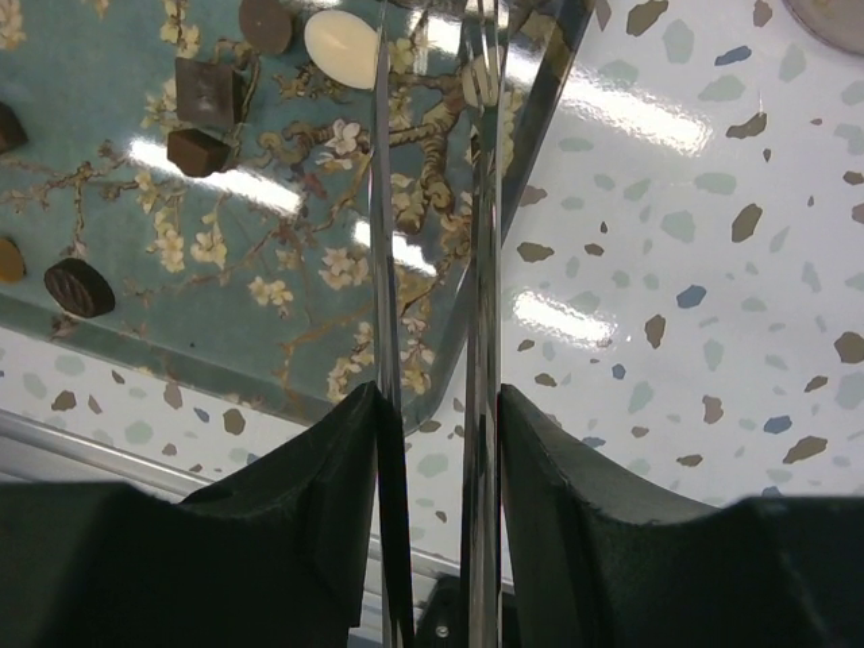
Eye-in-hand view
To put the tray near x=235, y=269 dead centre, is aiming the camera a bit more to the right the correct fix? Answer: no
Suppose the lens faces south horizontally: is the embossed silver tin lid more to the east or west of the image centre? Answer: west
